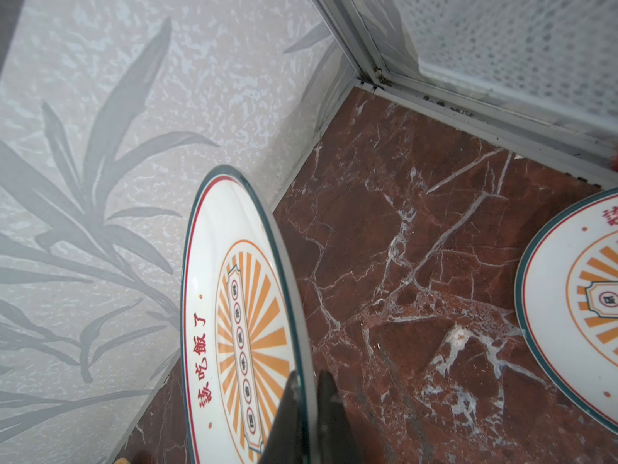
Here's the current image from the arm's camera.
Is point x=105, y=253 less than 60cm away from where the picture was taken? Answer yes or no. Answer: Yes.
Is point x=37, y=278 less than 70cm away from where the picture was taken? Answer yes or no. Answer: Yes.
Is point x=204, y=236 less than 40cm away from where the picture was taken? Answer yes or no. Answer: Yes.
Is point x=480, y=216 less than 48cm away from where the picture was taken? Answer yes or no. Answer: Yes.
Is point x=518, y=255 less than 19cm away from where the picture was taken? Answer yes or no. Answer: No.
